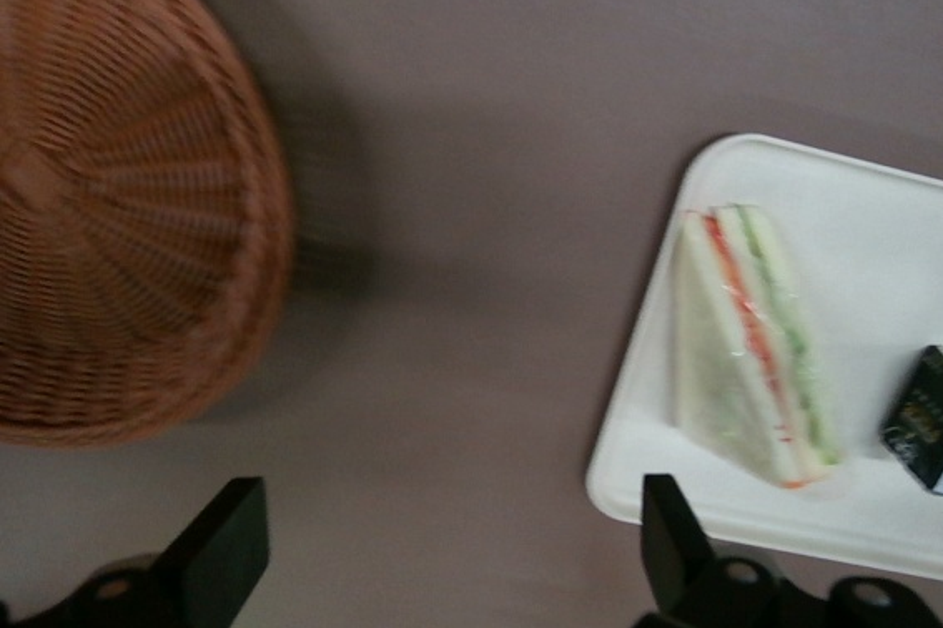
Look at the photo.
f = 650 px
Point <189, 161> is 1.5 cm above the table.
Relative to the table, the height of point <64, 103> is 1.5 cm.
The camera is 35.4 cm above the table.
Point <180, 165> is 1.6 cm above the table.
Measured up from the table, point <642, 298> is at 0.0 cm.
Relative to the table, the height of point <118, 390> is 3.4 cm.
